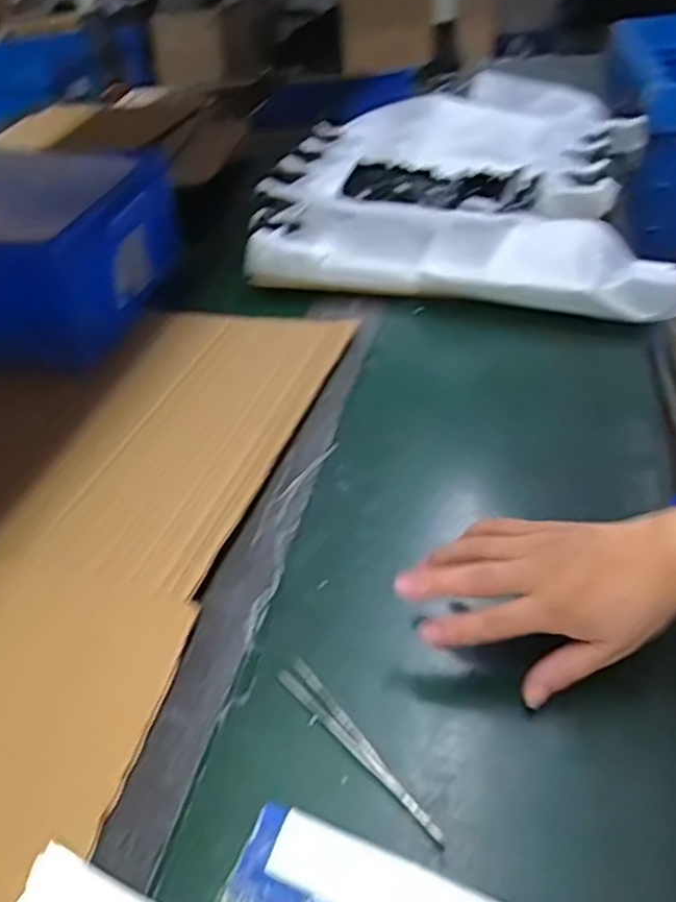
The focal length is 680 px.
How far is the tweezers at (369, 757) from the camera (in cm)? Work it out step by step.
Edges: (288, 666), (443, 850)
Physical span across the line of sight ≈ 13.4 cm
Span in the image = √((443 - 288)² + (850 - 666)²) = 241 px
Distance from the camera = focal length × physical span / span in the image = 680 × 13.4 / 241 = 37.8 cm
